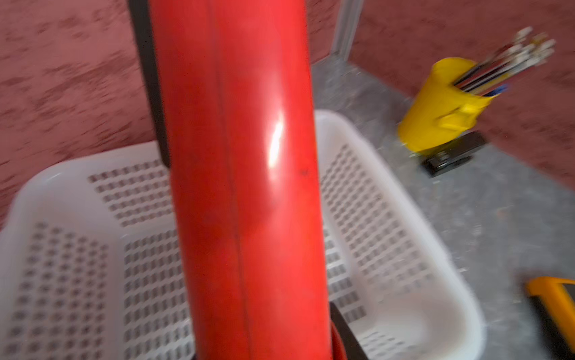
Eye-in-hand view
Input: Tell me the distance from the viewpoint to pixel [435, 4]. No need to be exact.
Output: around 461 mm
Input: What depth would a depth sensor at the camera report for pixel [547, 320]? No need to be exact.
Output: around 274 mm
Input: What's the distance from my viewpoint to pixel [115, 164]? No need to be exact.
Output: around 231 mm
Input: What's the depth to pixel [104, 110]? No need to be exact.
Output: around 309 mm
Input: I'd like the distance from the camera to pixel [8, 220]. No need to be exact.
Output: around 183 mm
Input: Could you estimate how far pixel [382, 204] is from the camera? No need to be exact.
Output: around 244 mm
Input: Does the gap between the lens and pixel [114, 222] exceed 100 mm?
Output: yes
Input: Give me the direct distance from pixel [8, 220] to pixel [435, 4]. No need to be exact.
Output: around 689 mm
